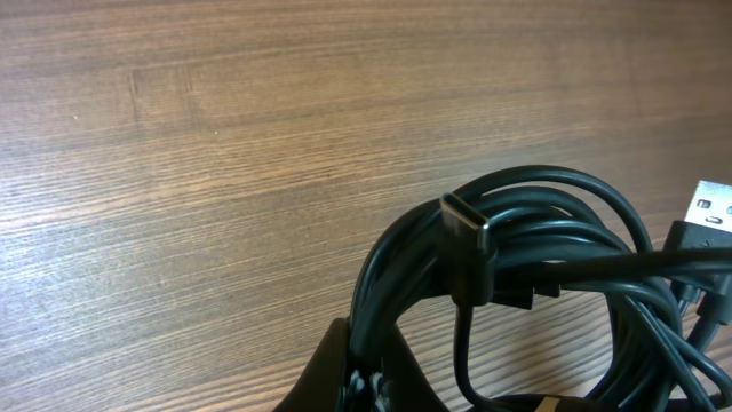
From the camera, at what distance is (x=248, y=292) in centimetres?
26.3

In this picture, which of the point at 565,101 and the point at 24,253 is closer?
the point at 24,253

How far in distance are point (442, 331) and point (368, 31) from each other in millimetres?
259

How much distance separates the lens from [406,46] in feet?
1.07

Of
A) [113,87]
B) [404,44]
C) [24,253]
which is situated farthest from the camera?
[404,44]

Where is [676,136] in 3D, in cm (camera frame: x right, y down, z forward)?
(34.7, -7.9, 41.1)

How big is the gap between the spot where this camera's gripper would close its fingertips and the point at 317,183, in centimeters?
20.2

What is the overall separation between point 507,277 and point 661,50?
0.49 m

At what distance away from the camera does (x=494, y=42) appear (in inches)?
13.93

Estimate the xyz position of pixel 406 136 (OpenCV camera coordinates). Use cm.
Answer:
(3.4, -5.9, 31.4)

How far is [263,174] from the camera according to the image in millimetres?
276

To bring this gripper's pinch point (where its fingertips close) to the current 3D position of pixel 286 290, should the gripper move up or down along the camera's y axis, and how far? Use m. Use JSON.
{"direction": "down", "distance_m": 0.027}

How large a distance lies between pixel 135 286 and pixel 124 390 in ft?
0.21

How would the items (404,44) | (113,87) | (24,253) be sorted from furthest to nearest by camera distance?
(404,44)
(113,87)
(24,253)

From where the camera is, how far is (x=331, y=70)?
302 millimetres

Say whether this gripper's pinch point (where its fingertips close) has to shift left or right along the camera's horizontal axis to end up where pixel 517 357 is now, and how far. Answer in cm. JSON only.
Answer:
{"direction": "right", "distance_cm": 13.1}

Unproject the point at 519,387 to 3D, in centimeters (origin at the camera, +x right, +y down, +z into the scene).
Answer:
(13.1, 15.4, 31.6)

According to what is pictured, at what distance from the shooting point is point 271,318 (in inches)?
10.42

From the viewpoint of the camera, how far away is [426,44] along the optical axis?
1.086ft

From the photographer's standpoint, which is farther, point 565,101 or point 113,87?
point 565,101

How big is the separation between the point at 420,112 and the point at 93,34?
248 millimetres

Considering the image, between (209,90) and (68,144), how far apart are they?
0.10m

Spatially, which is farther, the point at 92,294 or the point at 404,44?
the point at 404,44

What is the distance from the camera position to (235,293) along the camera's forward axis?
26.0 cm

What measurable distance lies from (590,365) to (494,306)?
0.12 m

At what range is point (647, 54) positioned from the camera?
0.41 metres

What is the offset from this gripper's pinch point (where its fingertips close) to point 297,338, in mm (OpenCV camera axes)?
(-49, 61, 173)
